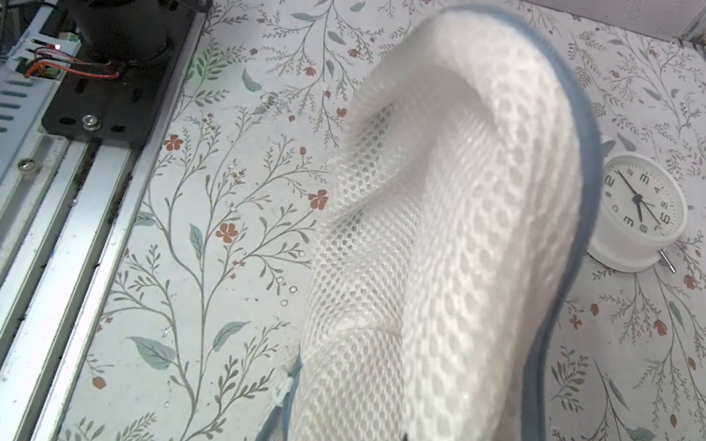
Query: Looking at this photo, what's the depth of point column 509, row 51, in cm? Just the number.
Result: 8.7
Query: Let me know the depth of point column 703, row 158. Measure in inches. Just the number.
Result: 18.4
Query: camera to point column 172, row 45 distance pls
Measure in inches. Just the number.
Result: 16.9
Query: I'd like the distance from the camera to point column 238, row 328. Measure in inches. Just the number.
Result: 13.1
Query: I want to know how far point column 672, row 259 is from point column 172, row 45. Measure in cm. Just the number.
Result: 55.2
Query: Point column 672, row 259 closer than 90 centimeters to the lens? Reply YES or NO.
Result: YES
